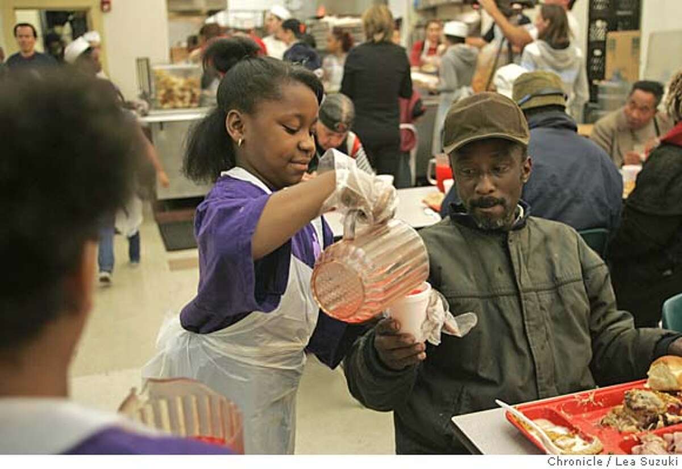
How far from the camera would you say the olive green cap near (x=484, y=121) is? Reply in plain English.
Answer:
It's roughly 2.87 meters from the lens.
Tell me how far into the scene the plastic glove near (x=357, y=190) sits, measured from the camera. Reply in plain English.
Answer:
Maybe 1.99 meters.
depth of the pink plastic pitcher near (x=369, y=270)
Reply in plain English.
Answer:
About 2.09 meters from the camera.
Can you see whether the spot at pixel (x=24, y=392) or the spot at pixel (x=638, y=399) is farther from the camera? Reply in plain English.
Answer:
Looks like the spot at pixel (x=638, y=399).
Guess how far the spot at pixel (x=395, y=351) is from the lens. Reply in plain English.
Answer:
Roughly 2.53 meters.
